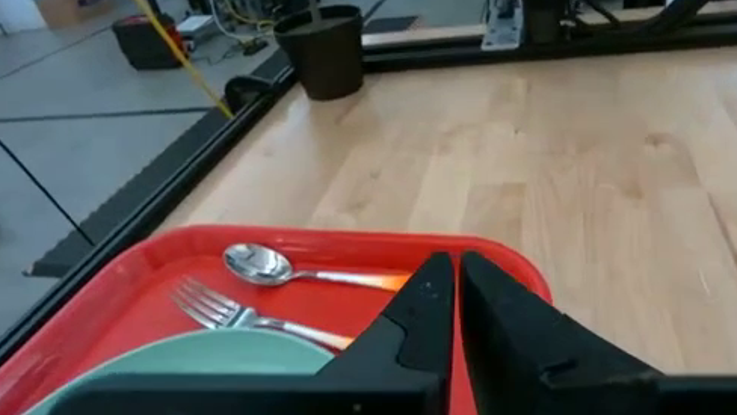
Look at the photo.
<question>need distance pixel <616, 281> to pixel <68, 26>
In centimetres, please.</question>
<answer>It's about 669.2 cm.</answer>
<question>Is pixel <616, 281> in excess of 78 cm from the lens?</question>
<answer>no</answer>
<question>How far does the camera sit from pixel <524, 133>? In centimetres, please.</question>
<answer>49.3 cm.</answer>
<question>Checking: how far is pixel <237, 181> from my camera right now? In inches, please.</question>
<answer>The depth is 21.4 in.</answer>
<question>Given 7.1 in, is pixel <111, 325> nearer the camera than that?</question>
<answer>no</answer>
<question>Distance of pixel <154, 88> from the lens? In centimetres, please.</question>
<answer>Somewhere near 369.4 cm.</answer>
